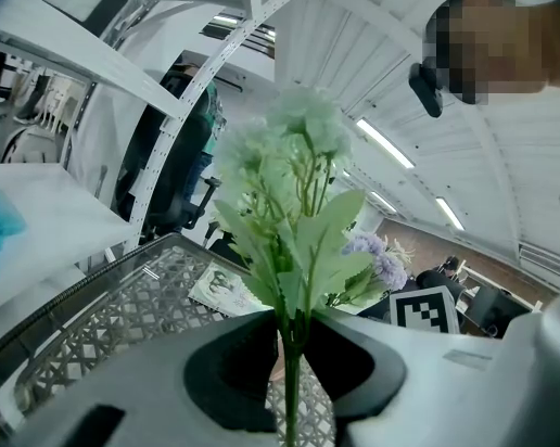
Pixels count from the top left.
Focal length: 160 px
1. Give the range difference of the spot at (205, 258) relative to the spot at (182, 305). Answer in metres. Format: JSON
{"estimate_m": 0.188}
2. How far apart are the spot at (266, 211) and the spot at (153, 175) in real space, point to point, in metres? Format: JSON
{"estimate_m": 0.554}
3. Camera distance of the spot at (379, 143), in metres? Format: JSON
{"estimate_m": 2.508}
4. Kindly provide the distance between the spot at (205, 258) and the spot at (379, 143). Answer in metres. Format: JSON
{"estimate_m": 3.243}
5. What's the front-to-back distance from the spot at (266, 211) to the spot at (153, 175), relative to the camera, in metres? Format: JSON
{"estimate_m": 0.351}
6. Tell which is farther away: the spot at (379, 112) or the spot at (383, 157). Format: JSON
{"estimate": "spot at (383, 157)"}
